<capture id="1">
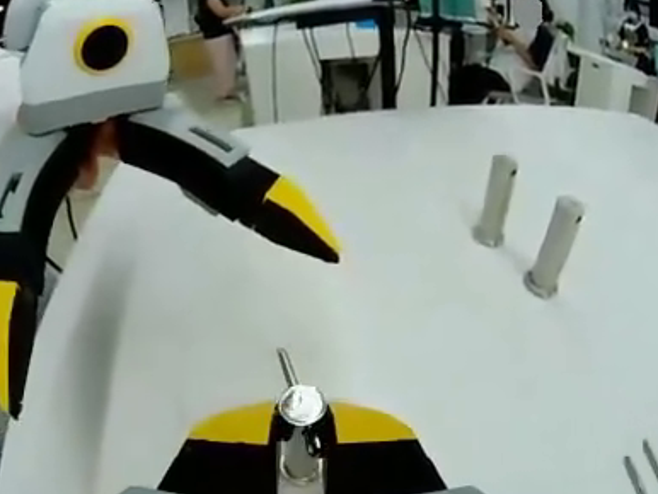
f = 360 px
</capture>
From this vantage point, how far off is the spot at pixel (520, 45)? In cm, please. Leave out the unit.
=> 181.3
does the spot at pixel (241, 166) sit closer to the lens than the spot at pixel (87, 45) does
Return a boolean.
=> false
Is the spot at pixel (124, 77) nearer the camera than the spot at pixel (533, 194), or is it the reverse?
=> spot at pixel (124, 77)
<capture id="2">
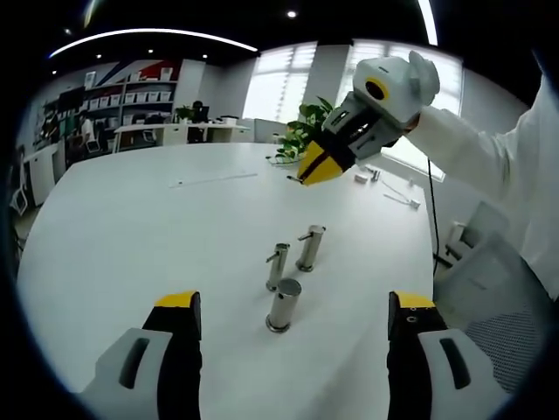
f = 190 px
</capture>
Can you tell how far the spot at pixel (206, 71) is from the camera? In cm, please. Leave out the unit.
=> 407.1
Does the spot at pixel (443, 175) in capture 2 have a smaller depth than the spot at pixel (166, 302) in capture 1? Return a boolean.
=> false
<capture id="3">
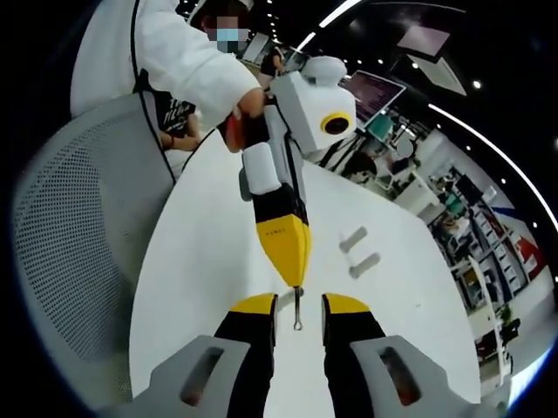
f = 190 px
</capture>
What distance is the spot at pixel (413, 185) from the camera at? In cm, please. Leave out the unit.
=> 306.2
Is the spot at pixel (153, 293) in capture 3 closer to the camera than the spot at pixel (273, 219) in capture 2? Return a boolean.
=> true
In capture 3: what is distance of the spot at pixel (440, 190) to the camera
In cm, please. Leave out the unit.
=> 333.3
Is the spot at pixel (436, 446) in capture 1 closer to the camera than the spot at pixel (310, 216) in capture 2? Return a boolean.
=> true
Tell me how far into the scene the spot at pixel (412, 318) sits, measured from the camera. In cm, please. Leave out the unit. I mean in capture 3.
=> 32.4
